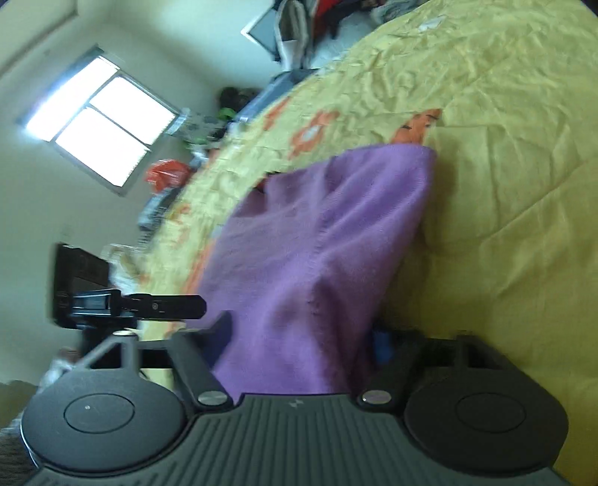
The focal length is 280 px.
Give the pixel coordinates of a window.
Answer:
[100, 119]

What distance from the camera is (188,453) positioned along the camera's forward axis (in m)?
0.038

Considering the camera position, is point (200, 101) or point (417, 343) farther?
point (200, 101)

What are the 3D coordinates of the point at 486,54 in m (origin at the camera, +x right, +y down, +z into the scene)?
(0.176, -0.183, 0.164)

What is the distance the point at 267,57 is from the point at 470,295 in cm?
294.8

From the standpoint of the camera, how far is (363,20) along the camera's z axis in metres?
1.313

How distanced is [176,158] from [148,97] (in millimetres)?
818

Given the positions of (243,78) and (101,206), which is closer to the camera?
(101,206)

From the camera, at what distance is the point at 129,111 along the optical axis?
87.08 inches

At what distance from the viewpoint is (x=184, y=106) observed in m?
2.561

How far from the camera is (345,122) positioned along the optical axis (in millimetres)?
310

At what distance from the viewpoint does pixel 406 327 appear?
12.7cm

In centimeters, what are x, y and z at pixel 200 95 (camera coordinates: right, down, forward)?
(-108.8, -176.5, 267.8)

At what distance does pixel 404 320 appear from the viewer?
0.419 ft

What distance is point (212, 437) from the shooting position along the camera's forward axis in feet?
0.143

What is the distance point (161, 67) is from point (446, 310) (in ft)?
11.504

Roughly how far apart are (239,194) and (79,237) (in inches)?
88.69

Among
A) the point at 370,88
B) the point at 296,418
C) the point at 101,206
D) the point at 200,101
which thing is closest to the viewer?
the point at 296,418
